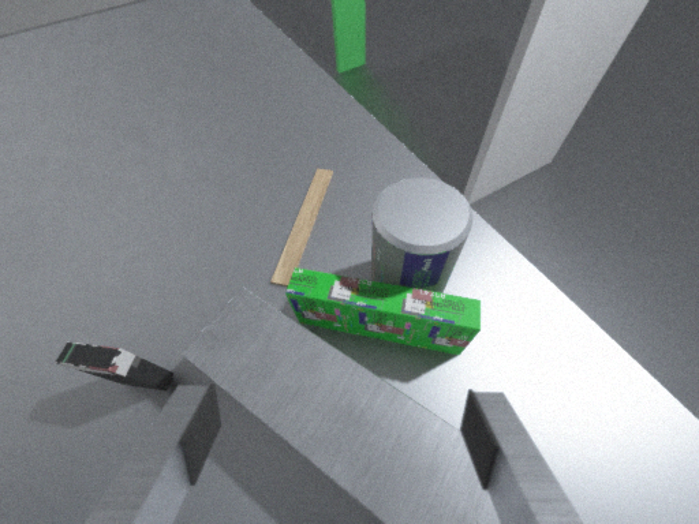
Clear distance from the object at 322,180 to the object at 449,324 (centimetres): 2.4
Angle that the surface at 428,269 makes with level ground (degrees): 90
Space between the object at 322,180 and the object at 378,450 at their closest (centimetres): 3.4
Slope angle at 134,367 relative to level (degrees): 90
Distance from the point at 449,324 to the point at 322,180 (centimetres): 25.2
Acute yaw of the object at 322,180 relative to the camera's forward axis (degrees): 18
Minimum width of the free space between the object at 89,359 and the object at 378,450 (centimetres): 3.5
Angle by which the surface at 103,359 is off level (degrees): 0
